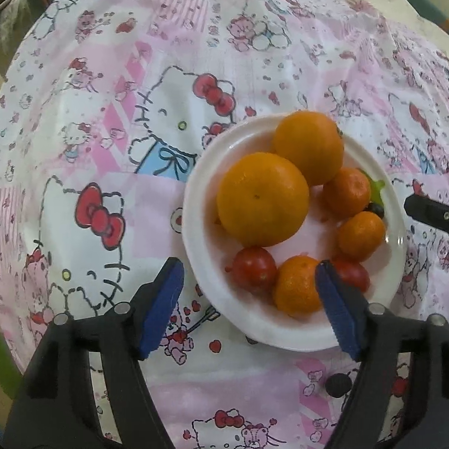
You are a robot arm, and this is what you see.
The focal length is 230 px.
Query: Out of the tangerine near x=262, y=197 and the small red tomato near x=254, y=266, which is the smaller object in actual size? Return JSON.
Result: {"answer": "small red tomato"}
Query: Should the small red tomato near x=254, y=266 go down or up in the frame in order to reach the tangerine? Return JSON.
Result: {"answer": "up"}
